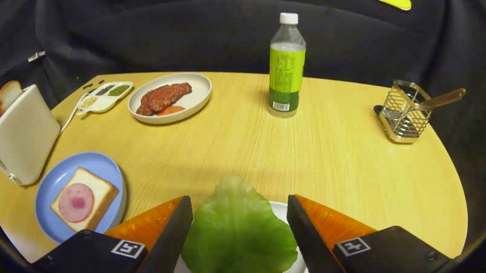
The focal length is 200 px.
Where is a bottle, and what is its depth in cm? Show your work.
Position in the image: (287, 66)
Edge pixels: (269, 61), (304, 64)
Size in the image = √((304 − 269)² + (64 − 61)²) = 35 px
Real size ≈ 5.8 cm
Distance from the camera = focal length × real size / size in the image = 200 × 5.8 / 35 = 33.1 cm
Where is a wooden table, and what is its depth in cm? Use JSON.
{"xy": [334, 151], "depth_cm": 30.3}
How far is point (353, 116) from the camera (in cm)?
37.8
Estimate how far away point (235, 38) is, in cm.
54.9
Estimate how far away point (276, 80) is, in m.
0.333
